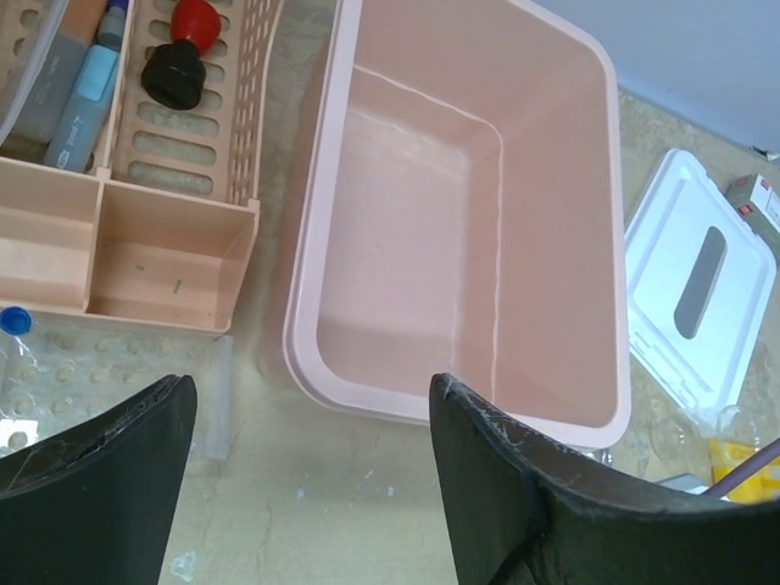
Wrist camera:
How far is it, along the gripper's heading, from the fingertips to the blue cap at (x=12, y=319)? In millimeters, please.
The forward offset of the blue cap at (x=12, y=319) from the gripper's fingertips along the approach axis is 74 millimeters.
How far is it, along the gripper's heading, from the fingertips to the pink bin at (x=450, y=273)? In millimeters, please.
The forward offset of the pink bin at (x=450, y=273) from the gripper's fingertips along the approach axis is 238 millimeters.
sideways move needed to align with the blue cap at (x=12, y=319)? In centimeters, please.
With respect to the gripper tips, the lateral displacement of the blue cap at (x=12, y=319) is 14.3 centimeters to the left.
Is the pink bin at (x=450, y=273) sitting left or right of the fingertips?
Horizontally, the pink bin at (x=450, y=273) is offset from the gripper to the right.
